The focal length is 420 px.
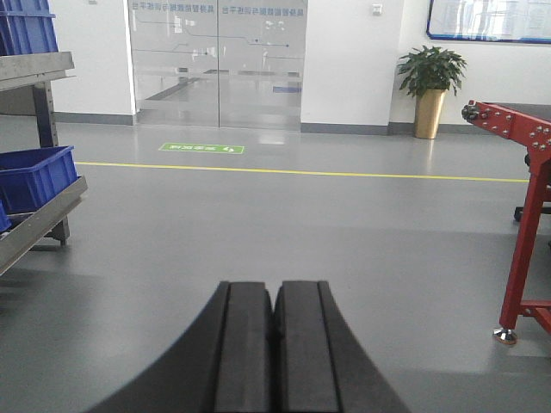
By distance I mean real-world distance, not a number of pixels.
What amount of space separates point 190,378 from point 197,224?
2322 millimetres

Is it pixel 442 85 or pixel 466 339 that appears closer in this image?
pixel 466 339

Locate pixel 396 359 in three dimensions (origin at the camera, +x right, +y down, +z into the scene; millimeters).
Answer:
(437, 583, 1451)

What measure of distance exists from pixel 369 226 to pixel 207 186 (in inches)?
45.53

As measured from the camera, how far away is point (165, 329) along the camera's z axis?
5.053 feet

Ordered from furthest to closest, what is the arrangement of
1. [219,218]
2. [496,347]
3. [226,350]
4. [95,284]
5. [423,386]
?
[219,218]
[95,284]
[496,347]
[423,386]
[226,350]

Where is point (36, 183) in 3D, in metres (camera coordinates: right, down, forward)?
(-0.858, -0.012, 1.598)

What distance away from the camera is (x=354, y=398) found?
0.080m

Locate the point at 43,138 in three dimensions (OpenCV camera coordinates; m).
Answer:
(-1.018, -0.223, 1.956)

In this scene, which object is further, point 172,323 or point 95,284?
point 95,284

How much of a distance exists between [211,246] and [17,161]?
3.052 feet

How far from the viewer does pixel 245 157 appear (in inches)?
143.25

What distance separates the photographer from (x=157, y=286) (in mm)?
1791

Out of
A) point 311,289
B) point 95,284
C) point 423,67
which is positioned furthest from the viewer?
point 423,67

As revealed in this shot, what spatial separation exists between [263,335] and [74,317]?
171.7cm

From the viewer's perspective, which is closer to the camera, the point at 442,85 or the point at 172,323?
the point at 172,323

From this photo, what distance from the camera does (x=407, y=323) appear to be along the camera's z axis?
1622 millimetres

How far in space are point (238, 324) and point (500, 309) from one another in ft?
6.338

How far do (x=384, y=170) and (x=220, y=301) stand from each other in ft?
11.175

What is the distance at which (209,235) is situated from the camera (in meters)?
2.255

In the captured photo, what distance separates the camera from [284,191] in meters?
2.896

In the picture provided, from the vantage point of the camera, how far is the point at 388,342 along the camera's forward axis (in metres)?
1.527

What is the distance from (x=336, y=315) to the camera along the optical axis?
0.108 m
